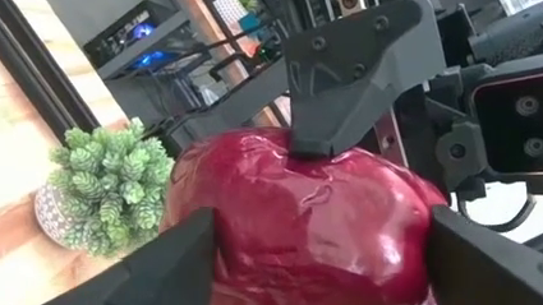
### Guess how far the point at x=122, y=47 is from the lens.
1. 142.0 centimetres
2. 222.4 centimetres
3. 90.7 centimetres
2. 222.4 centimetres

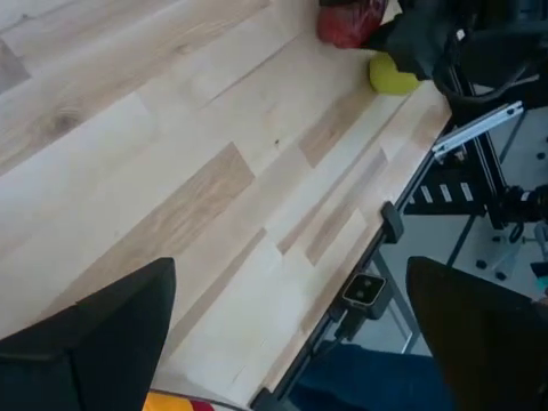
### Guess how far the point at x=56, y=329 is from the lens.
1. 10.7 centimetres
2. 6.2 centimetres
2. 6.2 centimetres

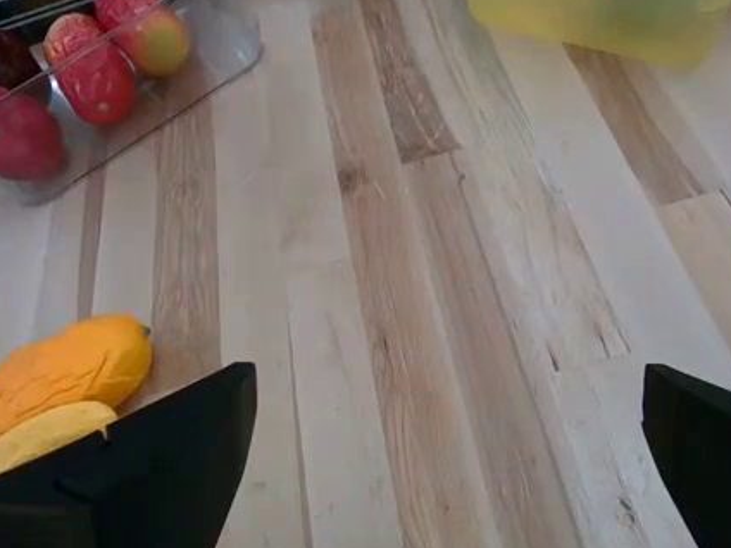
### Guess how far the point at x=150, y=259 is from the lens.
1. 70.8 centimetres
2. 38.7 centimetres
2. 38.7 centimetres

